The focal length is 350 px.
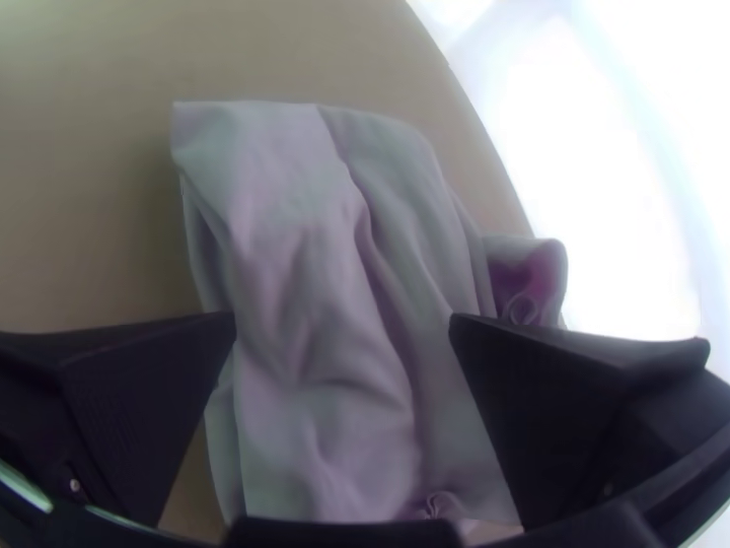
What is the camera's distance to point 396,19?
350mm

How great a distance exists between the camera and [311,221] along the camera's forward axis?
14.8 centimetres

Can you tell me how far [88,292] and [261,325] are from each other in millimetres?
105

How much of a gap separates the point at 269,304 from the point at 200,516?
131 millimetres

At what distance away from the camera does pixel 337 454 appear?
5.25 inches

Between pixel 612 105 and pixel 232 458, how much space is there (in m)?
0.607

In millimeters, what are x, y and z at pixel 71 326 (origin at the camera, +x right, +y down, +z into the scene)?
(-151, 33, 132)

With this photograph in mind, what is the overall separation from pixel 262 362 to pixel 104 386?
0.088 m

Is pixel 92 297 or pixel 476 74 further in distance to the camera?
pixel 476 74

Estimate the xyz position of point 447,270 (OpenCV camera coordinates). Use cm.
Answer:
(4.3, -0.1, 17.9)

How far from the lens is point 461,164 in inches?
12.32

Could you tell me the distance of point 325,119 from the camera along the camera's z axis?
0.180 meters

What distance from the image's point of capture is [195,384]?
81 millimetres

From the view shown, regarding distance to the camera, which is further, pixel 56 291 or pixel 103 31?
pixel 103 31

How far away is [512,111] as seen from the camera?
54.6 cm

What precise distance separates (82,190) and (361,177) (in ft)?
0.542

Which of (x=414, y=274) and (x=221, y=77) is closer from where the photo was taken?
(x=414, y=274)

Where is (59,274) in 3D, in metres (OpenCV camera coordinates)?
(-0.163, 0.006, 0.133)

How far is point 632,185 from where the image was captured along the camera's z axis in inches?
15.85

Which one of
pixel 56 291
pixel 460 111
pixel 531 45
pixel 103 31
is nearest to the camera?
pixel 56 291

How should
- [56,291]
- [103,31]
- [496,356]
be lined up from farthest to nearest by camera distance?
1. [103,31]
2. [56,291]
3. [496,356]

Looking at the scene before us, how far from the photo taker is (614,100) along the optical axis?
1.252ft

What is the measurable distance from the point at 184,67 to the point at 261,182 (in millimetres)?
155
